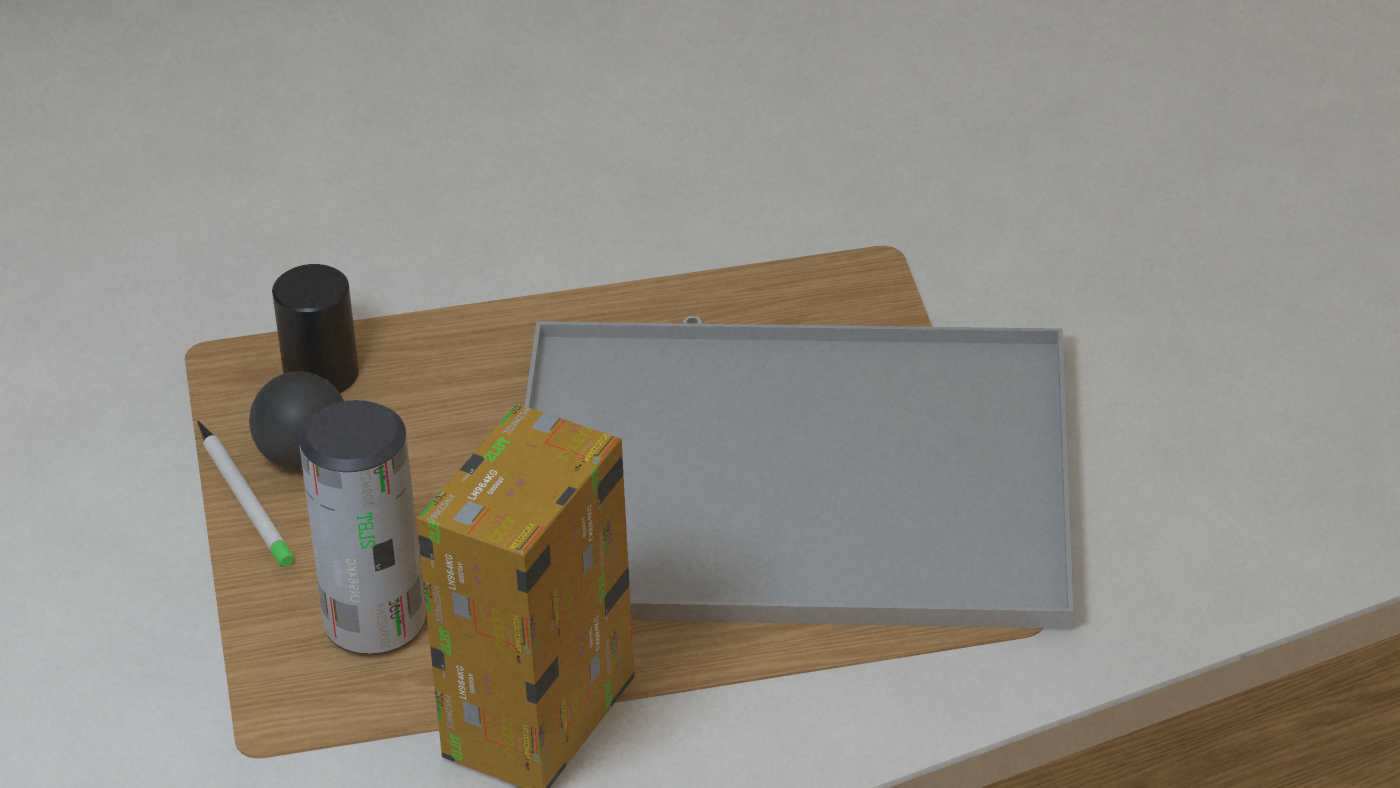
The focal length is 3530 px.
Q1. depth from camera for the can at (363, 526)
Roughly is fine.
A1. 176 centimeters.

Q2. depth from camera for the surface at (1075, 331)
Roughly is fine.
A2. 201 centimeters.

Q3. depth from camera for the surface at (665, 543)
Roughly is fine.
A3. 187 centimeters.

